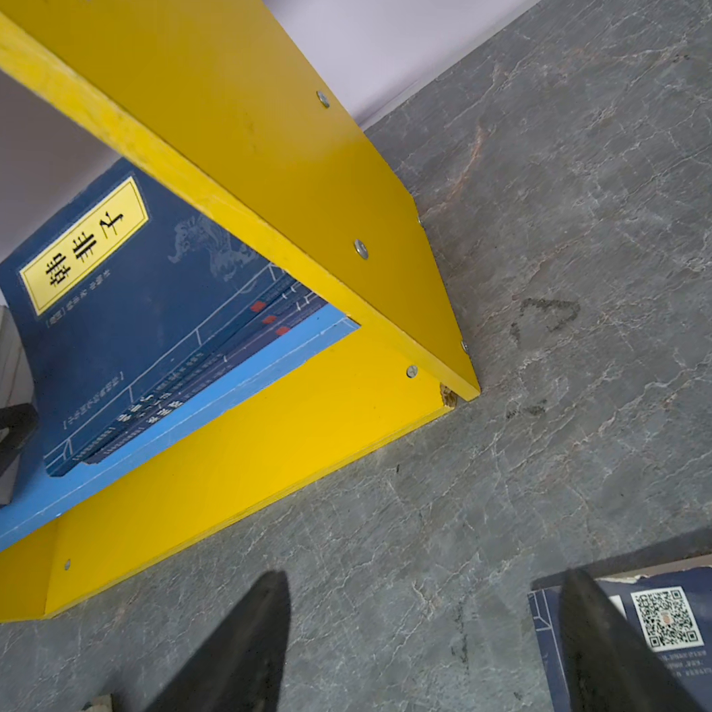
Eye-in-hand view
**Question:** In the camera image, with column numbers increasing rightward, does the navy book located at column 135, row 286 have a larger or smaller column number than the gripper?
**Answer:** Smaller.

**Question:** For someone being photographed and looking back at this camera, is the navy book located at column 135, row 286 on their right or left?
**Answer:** Right.

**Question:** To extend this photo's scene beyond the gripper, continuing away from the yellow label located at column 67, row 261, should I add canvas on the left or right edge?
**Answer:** Right.

